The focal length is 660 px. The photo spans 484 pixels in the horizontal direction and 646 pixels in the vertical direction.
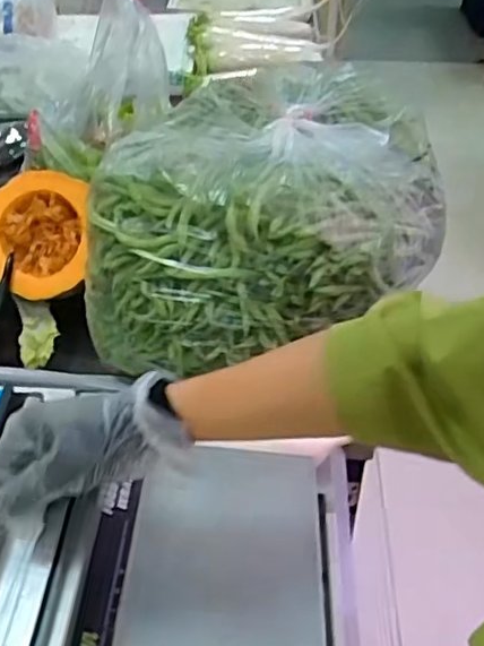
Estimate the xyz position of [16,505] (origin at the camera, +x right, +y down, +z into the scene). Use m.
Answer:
(-0.144, 0.116, 0.425)

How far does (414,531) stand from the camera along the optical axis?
2.880ft

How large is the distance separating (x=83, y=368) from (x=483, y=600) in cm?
58.0

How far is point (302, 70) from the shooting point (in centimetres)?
84.9

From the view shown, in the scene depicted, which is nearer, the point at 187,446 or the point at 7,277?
the point at 187,446

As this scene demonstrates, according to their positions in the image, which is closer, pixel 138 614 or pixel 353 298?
pixel 138 614

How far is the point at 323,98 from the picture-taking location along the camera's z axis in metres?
0.783

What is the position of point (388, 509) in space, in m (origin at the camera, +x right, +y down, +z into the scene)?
(0.193, 0.245, 0.884)

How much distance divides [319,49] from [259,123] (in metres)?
0.681

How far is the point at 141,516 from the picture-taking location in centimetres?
51.7

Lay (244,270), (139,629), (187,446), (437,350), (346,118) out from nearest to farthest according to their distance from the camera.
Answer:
(437,350)
(187,446)
(139,629)
(244,270)
(346,118)

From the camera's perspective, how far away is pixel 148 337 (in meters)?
0.701

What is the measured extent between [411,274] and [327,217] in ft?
0.390

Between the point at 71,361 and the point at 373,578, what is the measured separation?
1.583ft

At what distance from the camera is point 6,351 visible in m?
0.810

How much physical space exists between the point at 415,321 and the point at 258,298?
9.77 inches

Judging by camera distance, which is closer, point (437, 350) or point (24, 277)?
point (437, 350)

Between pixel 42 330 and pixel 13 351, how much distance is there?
49mm

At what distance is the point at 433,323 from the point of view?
1.306ft

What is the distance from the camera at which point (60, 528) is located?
1.463 ft

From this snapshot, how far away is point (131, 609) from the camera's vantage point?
481 millimetres

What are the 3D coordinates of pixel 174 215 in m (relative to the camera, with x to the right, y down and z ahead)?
(-0.069, -0.111, 0.673)

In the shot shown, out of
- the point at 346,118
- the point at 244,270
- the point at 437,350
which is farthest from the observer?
the point at 346,118
